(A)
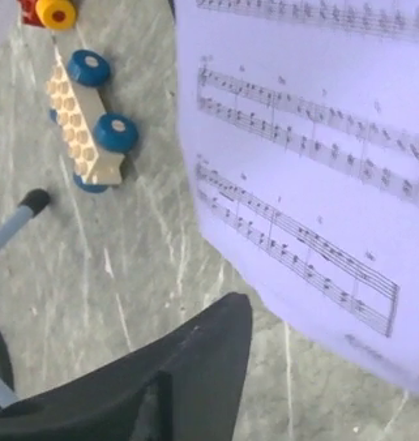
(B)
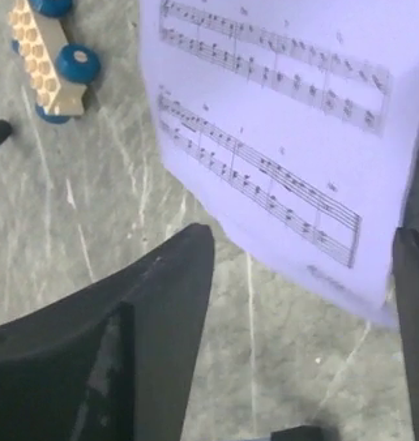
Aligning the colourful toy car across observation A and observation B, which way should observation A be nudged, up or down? up
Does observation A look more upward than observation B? yes
